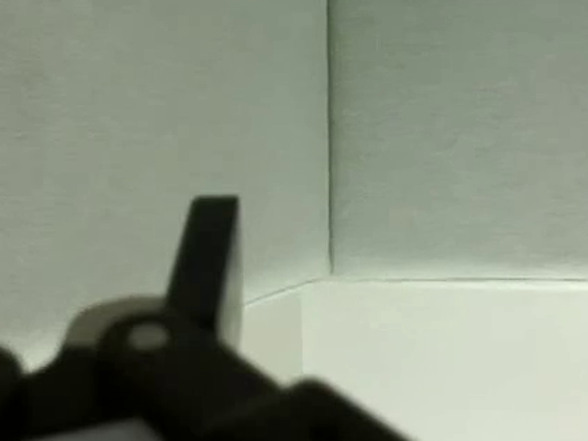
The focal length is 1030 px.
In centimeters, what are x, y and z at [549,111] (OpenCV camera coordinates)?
(22.4, -9.6, 89.0)

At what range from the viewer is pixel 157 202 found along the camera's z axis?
578 mm

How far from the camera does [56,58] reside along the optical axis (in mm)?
461

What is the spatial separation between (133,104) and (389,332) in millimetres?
484

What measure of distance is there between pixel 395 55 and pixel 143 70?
41.5cm

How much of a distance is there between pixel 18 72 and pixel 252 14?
32.2cm

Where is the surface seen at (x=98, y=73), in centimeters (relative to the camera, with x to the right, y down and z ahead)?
(-9.6, -7.3, 50.1)

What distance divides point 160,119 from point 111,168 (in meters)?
0.067

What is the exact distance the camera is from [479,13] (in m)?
0.899

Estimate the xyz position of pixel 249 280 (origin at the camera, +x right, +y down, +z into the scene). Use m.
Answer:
(-0.031, 0.042, 0.740)

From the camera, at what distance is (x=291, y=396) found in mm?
98

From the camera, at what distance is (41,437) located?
0.371 feet

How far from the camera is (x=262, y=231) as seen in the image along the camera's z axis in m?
0.760

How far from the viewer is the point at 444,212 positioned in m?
0.924

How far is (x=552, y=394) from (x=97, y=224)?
1.823ft

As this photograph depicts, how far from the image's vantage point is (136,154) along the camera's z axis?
0.547m

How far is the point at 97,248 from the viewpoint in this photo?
20.00 inches
